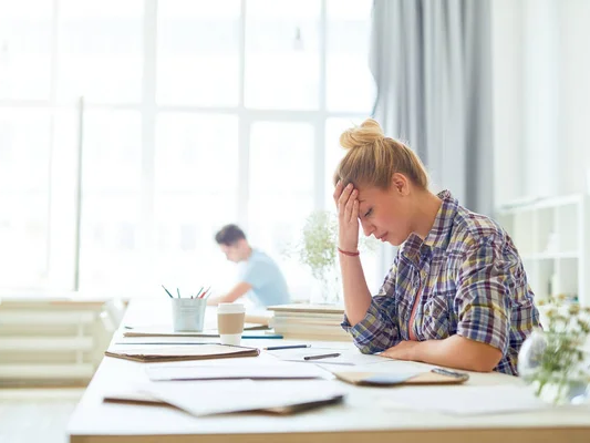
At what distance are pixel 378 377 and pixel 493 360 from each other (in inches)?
13.0

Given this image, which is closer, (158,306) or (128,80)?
(158,306)

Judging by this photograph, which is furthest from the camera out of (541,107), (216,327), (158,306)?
(541,107)

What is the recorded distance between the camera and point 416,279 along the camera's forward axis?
1868 mm

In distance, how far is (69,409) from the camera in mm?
4537

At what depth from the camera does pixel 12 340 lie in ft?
16.9

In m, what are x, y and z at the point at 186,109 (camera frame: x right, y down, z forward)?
(-0.77, -0.80, 5.63)

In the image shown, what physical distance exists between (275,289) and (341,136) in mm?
2746

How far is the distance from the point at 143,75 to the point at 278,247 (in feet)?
5.08

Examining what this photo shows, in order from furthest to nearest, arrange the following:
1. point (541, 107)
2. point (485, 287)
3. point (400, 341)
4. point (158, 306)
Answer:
point (541, 107), point (158, 306), point (400, 341), point (485, 287)

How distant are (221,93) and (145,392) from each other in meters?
4.72

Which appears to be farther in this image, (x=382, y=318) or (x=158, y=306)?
(x=158, y=306)

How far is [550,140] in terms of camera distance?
16.8 ft

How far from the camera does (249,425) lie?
0.96 m

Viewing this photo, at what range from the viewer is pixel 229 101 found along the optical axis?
18.7ft

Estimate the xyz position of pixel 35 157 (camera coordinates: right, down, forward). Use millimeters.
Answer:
(-1815, -446, 5530)

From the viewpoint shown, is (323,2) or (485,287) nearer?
(485,287)

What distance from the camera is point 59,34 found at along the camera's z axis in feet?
18.3

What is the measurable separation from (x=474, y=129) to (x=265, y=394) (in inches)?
184

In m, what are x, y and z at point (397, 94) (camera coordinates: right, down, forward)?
(0.72, -0.88, 5.51)

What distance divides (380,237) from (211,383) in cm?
80

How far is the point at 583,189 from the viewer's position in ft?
15.8

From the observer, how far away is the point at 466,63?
5576mm
